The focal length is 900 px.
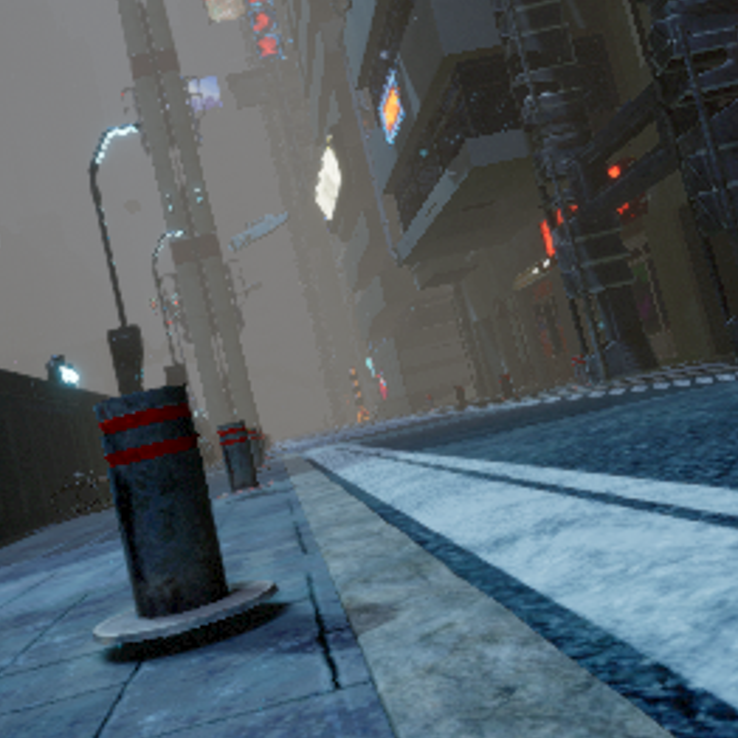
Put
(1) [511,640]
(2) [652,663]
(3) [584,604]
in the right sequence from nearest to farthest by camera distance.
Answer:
(2) [652,663]
(1) [511,640]
(3) [584,604]

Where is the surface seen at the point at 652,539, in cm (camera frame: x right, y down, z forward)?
(64, 39, 209)

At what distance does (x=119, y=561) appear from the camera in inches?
173

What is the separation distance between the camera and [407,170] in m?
21.8

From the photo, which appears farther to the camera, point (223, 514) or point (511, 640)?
point (223, 514)

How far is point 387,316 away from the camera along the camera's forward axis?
4650 centimetres

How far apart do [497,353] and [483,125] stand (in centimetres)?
1324

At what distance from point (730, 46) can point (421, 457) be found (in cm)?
609

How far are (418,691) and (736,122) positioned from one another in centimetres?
971

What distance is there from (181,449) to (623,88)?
1527 centimetres

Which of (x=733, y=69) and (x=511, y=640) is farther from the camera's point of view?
(x=733, y=69)

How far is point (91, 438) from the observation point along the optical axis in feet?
48.8

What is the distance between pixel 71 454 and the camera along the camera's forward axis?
13178 mm

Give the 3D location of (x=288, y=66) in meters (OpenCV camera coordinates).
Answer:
(-6.73, -25.02, 73.35)

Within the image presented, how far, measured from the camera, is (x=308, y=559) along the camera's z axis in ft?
9.94

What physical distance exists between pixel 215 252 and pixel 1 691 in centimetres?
3988

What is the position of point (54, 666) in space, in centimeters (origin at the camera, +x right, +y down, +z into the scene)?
(-77, 73, 221)

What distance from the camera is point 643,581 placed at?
1.78 meters

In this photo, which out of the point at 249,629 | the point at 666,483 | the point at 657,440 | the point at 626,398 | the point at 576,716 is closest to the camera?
the point at 576,716

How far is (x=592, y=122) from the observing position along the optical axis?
50.8 ft

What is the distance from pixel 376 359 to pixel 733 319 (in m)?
38.4

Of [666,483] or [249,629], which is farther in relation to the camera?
[666,483]

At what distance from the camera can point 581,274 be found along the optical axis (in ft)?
46.1
